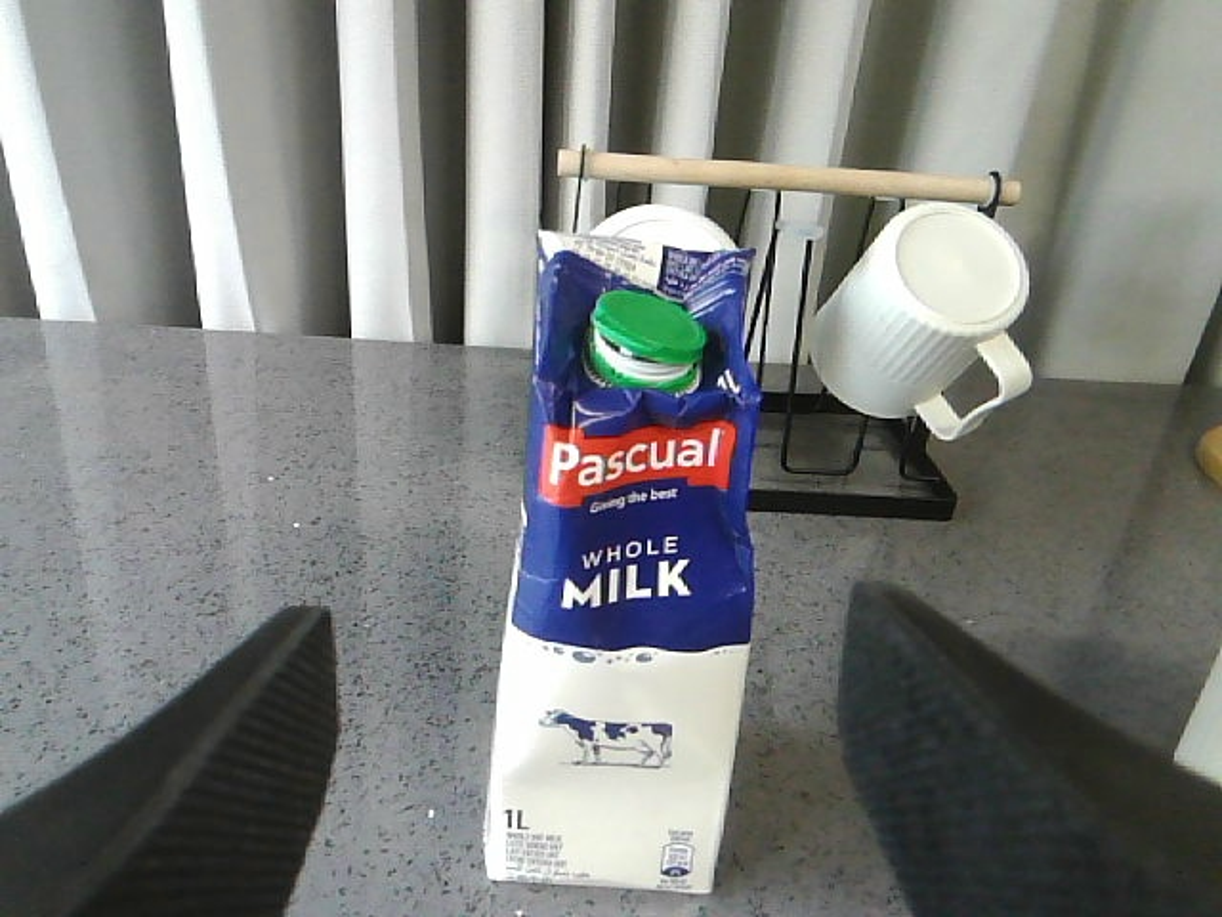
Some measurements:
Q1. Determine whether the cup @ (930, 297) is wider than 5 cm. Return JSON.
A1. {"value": true}

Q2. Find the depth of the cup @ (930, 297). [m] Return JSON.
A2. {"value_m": 0.44}

